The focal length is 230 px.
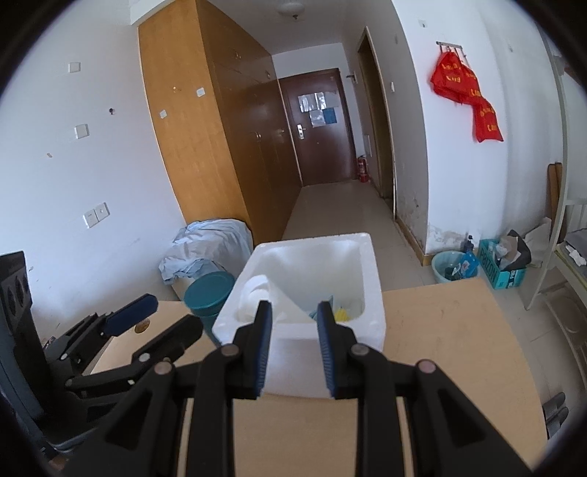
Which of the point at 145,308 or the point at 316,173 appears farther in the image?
the point at 316,173

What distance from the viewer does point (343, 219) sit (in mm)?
2483

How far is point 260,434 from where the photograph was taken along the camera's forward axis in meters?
0.232

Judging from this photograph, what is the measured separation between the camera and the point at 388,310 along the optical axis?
1.241ft

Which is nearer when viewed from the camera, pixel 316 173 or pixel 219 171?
pixel 219 171

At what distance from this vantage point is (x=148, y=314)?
162 mm

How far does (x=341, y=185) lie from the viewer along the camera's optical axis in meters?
3.627

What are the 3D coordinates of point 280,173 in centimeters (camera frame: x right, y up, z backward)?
(-16.6, 92.9, -264.3)

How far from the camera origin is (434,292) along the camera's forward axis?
0.379 meters

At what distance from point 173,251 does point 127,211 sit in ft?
1.483

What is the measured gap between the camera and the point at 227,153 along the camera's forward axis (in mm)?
1389

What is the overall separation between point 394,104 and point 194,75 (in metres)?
1.517

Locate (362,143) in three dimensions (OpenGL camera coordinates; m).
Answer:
(1.162, 1.802, -3.411)

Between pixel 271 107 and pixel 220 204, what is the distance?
1.796m

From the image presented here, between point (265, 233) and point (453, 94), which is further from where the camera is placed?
point (265, 233)

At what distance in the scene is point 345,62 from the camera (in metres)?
2.676

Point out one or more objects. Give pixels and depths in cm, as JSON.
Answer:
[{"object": "blue basin", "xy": [453, 262], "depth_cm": 132.4}, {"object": "box", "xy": [371, 323], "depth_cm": 18.2}]

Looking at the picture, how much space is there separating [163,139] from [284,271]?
1669 millimetres
